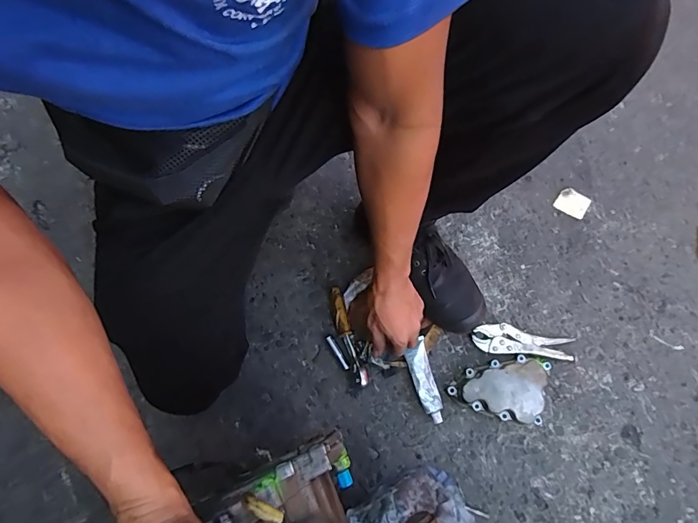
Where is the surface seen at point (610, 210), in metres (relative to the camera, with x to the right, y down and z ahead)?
(0.494, -0.095, 0.782)

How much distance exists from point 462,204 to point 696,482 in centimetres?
59.1

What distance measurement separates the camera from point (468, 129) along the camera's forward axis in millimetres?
402

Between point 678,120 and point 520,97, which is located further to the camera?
point 678,120

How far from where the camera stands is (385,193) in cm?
42.4

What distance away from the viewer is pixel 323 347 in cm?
72.4

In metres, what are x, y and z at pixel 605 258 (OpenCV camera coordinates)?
(0.471, -0.006, 0.762)

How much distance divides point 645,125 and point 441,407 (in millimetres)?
699

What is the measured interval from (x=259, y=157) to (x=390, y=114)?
17.2cm

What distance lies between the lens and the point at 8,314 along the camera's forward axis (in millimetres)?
295

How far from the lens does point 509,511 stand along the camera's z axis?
651 millimetres

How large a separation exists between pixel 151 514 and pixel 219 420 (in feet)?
1.320

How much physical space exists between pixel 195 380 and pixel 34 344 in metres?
0.339

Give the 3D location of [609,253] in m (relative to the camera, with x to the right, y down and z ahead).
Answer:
(0.481, -0.015, 0.765)

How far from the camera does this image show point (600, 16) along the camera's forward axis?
0.297 meters

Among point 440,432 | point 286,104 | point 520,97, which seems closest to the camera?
point 520,97

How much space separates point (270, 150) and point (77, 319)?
25.1 cm

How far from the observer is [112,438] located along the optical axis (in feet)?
1.030

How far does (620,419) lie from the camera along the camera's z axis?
0.687 meters

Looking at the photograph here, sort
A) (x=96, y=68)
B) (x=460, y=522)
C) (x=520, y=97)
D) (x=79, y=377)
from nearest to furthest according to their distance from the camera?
(x=96, y=68) → (x=79, y=377) → (x=520, y=97) → (x=460, y=522)

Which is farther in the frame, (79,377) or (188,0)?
(79,377)

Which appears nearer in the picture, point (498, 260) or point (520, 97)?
point (520, 97)

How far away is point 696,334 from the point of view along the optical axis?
722 millimetres
